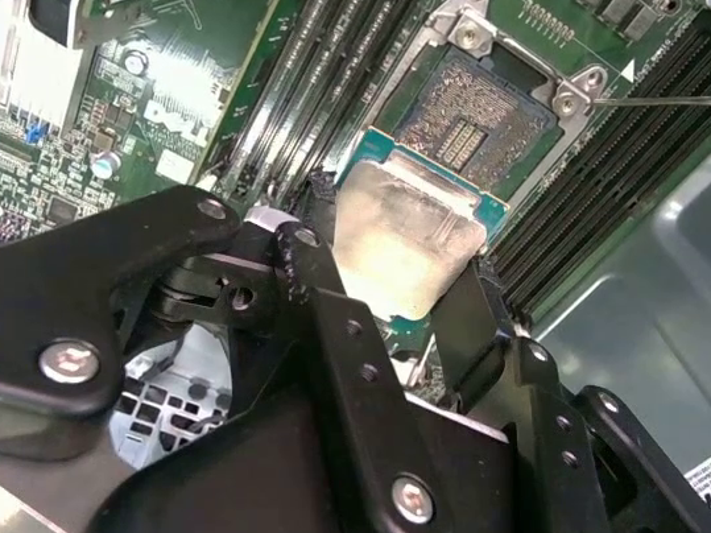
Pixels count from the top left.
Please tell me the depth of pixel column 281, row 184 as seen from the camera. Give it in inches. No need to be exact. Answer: 9
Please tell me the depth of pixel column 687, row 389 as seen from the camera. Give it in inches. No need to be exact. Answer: 7
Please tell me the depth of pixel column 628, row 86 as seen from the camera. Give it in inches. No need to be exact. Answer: 8
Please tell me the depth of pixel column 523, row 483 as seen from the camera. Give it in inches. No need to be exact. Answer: 3
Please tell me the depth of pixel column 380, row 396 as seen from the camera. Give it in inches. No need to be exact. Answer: 3
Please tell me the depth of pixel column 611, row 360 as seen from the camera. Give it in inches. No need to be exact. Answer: 8
